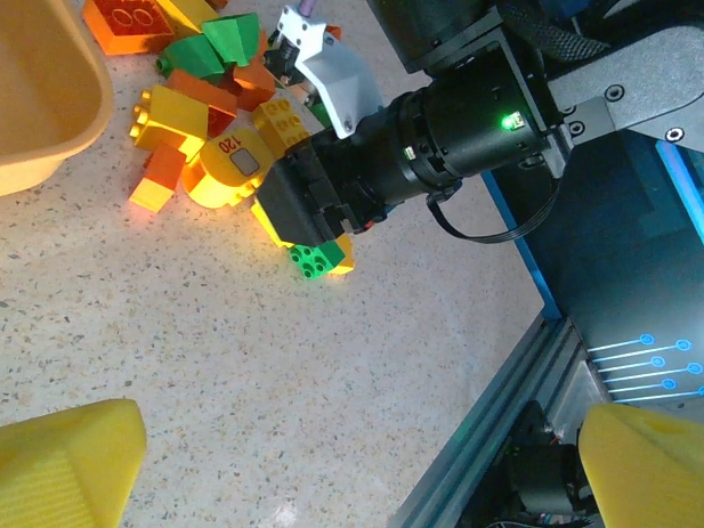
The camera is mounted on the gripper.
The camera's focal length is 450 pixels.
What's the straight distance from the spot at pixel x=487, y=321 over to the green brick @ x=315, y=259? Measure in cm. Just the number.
27.3

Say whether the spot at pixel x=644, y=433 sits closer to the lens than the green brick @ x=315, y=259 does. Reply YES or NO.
YES.

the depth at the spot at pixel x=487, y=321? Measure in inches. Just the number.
20.8

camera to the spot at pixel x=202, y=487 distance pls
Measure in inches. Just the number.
10.2

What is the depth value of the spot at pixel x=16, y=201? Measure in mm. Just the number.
243

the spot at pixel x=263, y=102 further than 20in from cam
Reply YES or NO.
NO.

